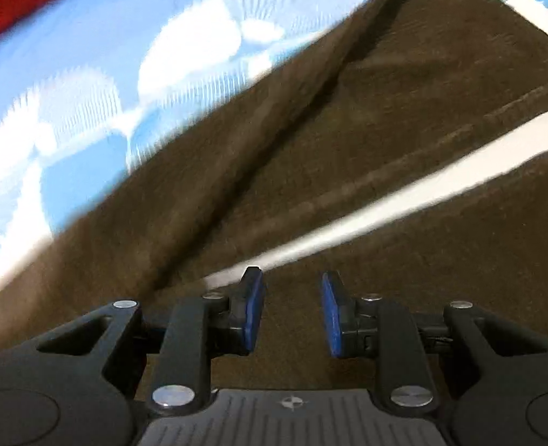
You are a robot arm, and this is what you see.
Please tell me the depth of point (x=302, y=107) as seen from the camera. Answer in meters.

0.352 m

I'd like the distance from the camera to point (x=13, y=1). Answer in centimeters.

62.2 cm

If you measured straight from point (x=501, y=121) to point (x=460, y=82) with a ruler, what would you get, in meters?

0.058 m

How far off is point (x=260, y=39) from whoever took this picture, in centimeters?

43.2 cm

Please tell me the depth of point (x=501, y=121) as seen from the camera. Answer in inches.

11.9 in

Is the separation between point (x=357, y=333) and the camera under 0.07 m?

no

